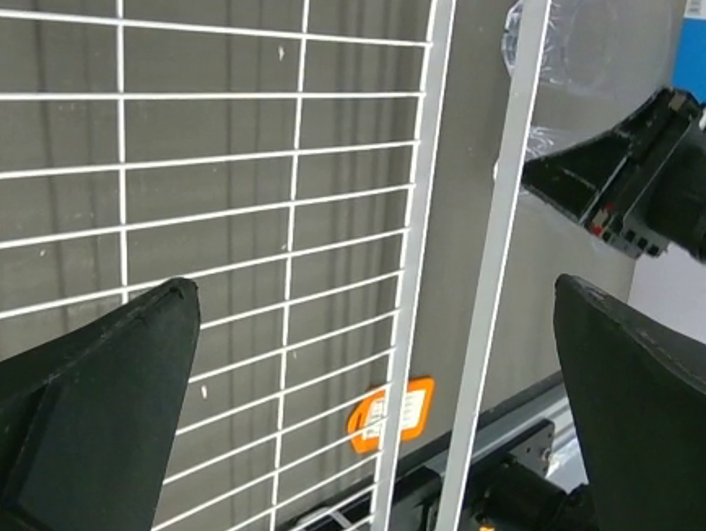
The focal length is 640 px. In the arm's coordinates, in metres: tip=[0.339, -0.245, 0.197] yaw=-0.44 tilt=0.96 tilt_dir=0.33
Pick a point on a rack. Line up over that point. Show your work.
Rack: pixel (70, 147)
Where the gripper would land: (80, 178)
Offset right in the picture ≈ -0.002 m
Offset up in the picture ≈ 0.014 m
Picture right, in the arm's axes = (cos(yaw), sin(yaw)) = (cos(-0.44), sin(-0.44)) = (0.905, -0.426)
Picture up, in the arm's axes = (-sin(yaw), cos(yaw)) = (0.426, 0.905)
Move = offset right × picture right + offset up × picture up = -0.002 × (0.905, -0.426) + 0.014 × (0.426, 0.905) = (0.004, 0.014) m
New position = tip + move = (0.339, -0.245) + (0.004, 0.014) = (0.343, -0.231) m
Length of the move = √(0.004² + 0.014²) = 0.015 m
Lined up to begin with (within 0.02 m)? 0.015 < 0.02, so yes
